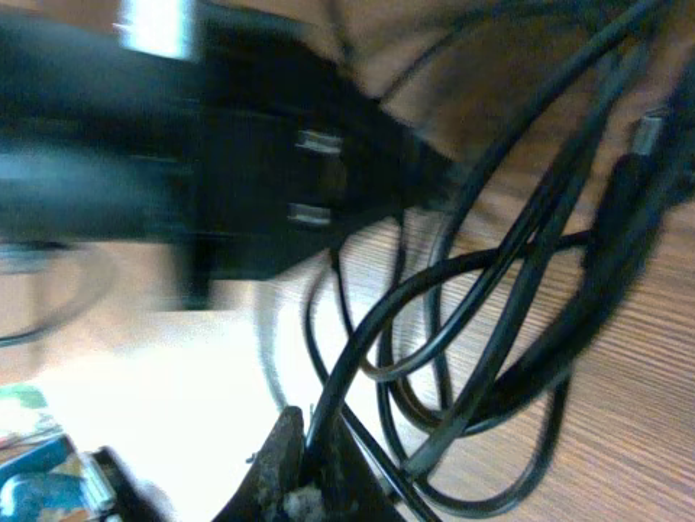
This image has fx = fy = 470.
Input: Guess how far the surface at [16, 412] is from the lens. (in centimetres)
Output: 201.3 centimetres
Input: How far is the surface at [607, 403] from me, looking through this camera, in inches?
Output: 6.0 inches
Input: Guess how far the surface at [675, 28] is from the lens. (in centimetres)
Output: 13.5 centimetres
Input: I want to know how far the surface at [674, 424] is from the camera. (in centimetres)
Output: 14.0 centimetres
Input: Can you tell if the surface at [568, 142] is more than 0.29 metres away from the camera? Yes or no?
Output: No
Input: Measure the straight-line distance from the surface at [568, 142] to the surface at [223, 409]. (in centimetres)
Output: 26.4 centimetres
